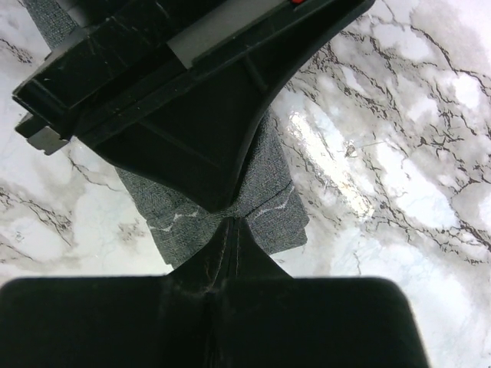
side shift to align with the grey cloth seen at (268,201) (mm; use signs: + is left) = -17
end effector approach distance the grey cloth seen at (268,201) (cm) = 1.4
